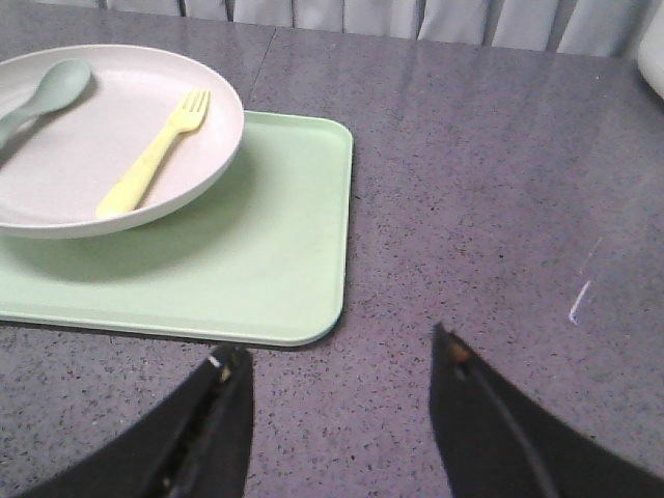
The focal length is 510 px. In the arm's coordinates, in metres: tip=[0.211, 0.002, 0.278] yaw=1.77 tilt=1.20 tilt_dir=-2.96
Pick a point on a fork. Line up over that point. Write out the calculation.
Fork: pixel (154, 156)
Spot straight below the gripper: below the picture
Gap right in the picture ≈ -0.144 m
Gap up in the picture ≈ 0.297 m
Picture right, in the arm's axes = (cos(yaw), sin(yaw)) = (cos(1.77), sin(1.77)) = (-0.198, 0.980)
Picture up, in the arm's axes = (-sin(yaw), cos(yaw)) = (-0.980, -0.198)
Move = gap right * picture right + gap up * picture up = -0.144 * (-0.198, 0.980) + 0.297 * (-0.980, -0.198) = (-0.263, -0.200) m
Target = tip + move = (0.211, 0.002) + (-0.263, -0.200) = (-0.052, -0.198) m
Length of the move = sqrt((-0.263)^2 + (-0.200)^2) = 0.330 m
Lined up before moving (within 0.02 m)? 0.330 >= 0.02, so no
